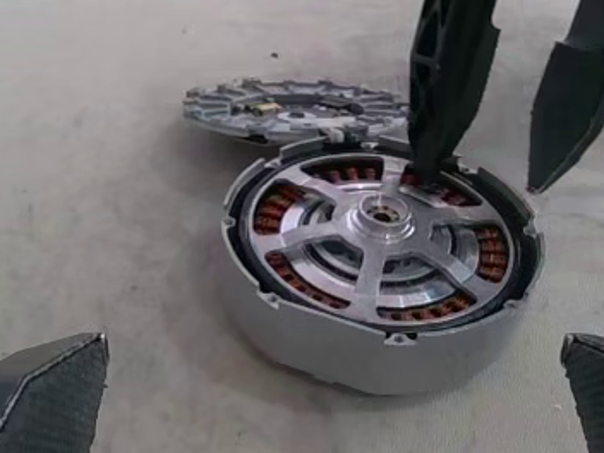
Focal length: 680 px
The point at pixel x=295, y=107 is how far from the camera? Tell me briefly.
279 mm from the camera.

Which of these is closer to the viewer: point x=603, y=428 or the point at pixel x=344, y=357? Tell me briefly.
That would be point x=603, y=428.

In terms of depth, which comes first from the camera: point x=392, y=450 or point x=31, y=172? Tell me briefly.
The closer one is point x=392, y=450.

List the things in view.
open round motor, detached round cover, black gripper fingers, pale surface

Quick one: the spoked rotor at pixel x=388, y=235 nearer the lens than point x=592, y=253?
Yes

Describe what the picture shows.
An opened round motor with a silver spoked centre and copper coils sits on a pale surface, with a detached round cover behind it and dark gripper fingers around it.

